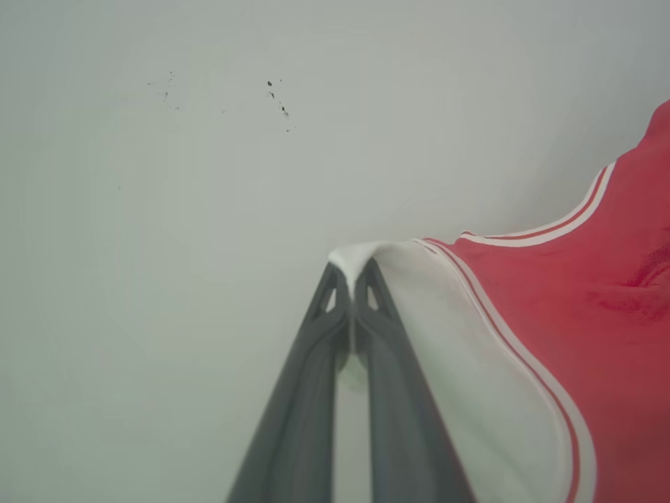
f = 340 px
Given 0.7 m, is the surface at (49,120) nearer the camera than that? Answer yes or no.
Yes
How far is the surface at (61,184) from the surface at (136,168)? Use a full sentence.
In the real scene, the surface at (61,184) and the surface at (136,168) are separated by 0.072 m, point to point.
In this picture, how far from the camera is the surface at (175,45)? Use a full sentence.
Judging by eye, the surface at (175,45) is 0.334 m from the camera.
